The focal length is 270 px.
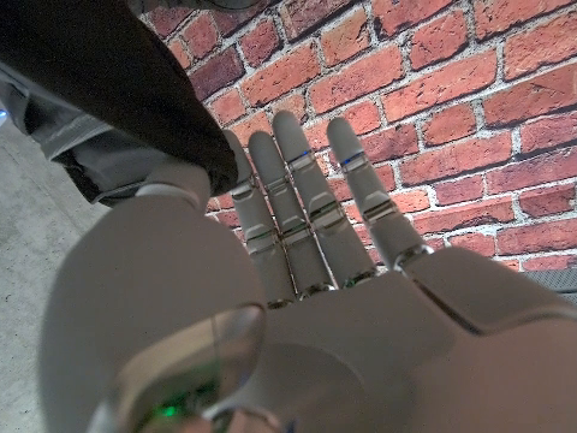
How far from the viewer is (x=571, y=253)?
55.9 cm

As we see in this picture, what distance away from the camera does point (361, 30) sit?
0.491m

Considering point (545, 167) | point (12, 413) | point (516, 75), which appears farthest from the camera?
point (12, 413)

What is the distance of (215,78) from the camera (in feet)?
2.077

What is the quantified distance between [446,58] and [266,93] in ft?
1.146

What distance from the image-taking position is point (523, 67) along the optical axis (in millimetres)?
452

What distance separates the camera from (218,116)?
2.247 feet

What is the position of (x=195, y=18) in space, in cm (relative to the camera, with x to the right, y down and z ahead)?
(-20.0, -38.8, 57.6)

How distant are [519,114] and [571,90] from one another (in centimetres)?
6.5

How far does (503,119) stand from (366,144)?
0.238 metres

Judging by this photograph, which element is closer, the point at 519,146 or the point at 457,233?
the point at 519,146

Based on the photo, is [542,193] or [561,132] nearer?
[561,132]

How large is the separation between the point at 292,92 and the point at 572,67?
0.459 metres

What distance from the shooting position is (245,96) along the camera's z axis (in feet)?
2.068

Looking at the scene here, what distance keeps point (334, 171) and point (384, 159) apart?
4.54 inches

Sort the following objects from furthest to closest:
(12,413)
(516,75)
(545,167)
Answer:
(12,413) > (545,167) > (516,75)

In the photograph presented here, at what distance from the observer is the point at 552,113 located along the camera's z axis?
0.464 meters

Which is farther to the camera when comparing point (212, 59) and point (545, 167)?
point (212, 59)

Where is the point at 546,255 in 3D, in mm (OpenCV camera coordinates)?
(541, 76, 576)

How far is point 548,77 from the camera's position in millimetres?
448

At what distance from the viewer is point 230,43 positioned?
0.580 m

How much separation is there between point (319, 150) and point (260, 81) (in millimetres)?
195

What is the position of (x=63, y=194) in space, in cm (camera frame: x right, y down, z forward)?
(-68.4, -6.2, 79.3)
